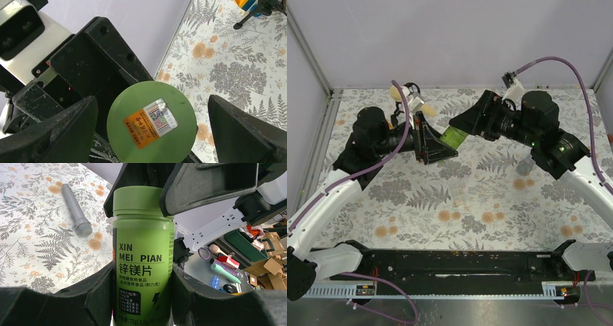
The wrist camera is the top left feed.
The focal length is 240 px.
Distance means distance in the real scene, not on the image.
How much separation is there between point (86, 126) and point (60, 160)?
0.035 metres

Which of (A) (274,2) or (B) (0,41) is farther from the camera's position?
(A) (274,2)

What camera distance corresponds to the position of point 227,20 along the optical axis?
23.76 inches

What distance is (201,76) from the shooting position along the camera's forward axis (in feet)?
2.085

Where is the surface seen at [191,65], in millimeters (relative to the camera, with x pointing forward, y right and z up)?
(675, 136, 44)

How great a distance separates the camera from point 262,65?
50.0 cm

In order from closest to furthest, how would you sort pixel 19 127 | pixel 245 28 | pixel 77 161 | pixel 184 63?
pixel 77 161, pixel 19 127, pixel 245 28, pixel 184 63

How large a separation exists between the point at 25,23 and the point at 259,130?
169 mm

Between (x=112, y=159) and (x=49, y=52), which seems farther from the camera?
(x=49, y=52)

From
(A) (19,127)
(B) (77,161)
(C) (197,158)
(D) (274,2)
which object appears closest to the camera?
(B) (77,161)

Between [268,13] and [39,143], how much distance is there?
1.600 feet

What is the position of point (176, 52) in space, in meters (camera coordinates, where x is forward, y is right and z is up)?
(0.743, 0.104, 0.088)

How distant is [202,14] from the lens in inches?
26.99

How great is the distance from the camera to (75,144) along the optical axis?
0.115 m

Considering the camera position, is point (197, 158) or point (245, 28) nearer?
point (245, 28)

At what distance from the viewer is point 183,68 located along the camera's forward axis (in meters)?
0.702

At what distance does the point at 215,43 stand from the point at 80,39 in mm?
483

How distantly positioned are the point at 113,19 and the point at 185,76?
27.9 centimetres

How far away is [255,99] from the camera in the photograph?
1.632 feet

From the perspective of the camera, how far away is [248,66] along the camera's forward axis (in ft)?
1.723

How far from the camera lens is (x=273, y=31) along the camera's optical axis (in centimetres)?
49.3

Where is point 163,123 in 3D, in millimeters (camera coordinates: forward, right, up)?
(134, 11, -23)

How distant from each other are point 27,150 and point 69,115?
1.50 inches
